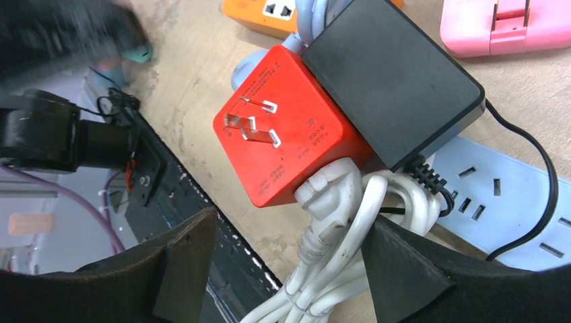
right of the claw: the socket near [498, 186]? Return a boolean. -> true
